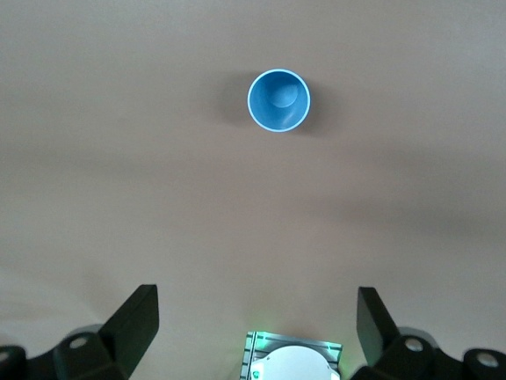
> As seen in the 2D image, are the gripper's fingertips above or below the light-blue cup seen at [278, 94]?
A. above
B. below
B
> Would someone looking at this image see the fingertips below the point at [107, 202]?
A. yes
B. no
A
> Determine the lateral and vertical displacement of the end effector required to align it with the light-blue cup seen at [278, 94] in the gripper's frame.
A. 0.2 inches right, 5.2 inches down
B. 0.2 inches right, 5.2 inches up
B
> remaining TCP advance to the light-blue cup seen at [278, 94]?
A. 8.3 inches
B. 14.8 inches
B
